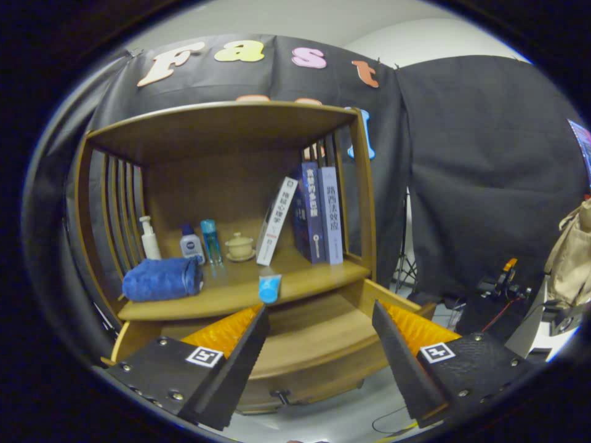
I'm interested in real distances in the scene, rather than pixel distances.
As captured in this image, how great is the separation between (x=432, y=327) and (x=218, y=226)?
616mm

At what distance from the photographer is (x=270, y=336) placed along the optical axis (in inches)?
13.45

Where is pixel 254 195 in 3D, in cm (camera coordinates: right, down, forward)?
(-13.3, -9.7, 63.7)

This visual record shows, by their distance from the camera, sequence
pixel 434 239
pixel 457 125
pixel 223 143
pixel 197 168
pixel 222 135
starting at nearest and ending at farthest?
1. pixel 222 135
2. pixel 223 143
3. pixel 197 168
4. pixel 457 125
5. pixel 434 239

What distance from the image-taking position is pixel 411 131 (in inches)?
39.09

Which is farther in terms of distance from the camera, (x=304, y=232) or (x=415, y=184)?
(x=415, y=184)

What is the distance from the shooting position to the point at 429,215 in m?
1.00

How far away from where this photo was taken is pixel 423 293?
110.1cm

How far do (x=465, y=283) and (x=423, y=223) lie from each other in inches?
19.69

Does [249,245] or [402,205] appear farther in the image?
[402,205]

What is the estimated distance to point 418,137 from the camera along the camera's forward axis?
95.3 cm

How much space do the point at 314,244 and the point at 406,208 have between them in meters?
0.93

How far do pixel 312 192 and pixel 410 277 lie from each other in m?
1.21

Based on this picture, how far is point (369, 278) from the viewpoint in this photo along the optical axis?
37.7 centimetres

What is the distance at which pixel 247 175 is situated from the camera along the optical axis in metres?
0.62

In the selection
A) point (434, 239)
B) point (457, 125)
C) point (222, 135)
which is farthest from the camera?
point (434, 239)

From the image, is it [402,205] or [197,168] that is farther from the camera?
[402,205]

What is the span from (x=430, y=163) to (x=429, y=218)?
1.231 feet

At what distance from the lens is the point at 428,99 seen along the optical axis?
816 mm

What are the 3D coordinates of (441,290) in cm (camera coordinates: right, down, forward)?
(92.9, 50.6, 97.6)

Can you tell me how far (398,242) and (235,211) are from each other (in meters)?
0.95

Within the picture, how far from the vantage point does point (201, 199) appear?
578 millimetres

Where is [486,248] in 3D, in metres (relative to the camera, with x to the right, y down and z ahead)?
(0.935, 0.141, 0.656)
